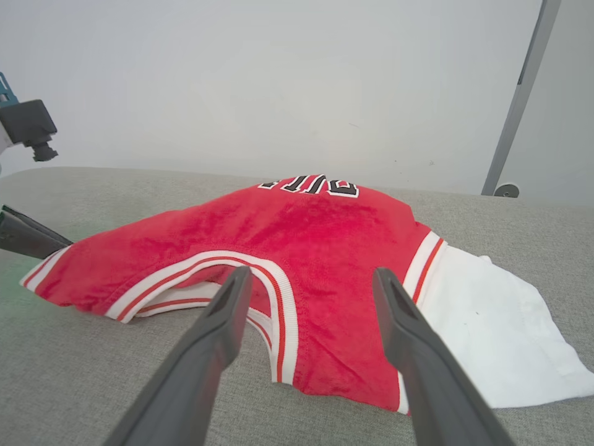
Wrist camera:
Query: Say which is nearer to the lens: the grey metal pole at [519, 93] or point [251, 428].
Result: point [251, 428]
